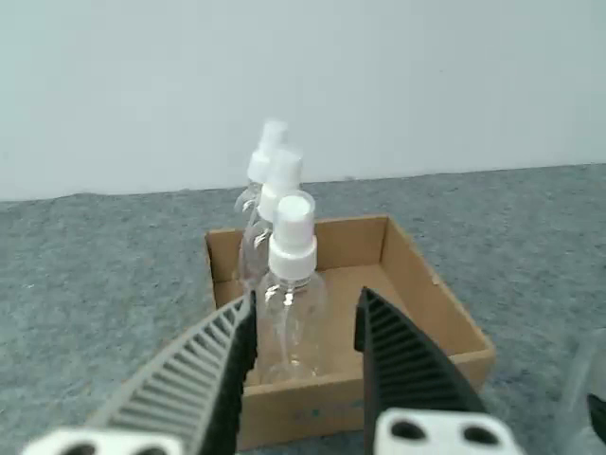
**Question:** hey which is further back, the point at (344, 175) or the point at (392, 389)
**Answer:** The point at (344, 175).

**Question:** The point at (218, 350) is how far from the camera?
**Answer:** Around 10.1 centimeters.

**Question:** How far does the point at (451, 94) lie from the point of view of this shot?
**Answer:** Around 57.3 centimeters.

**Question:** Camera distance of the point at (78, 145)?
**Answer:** Around 52.8 centimeters.

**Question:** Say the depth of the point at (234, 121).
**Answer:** Around 54.7 centimeters.

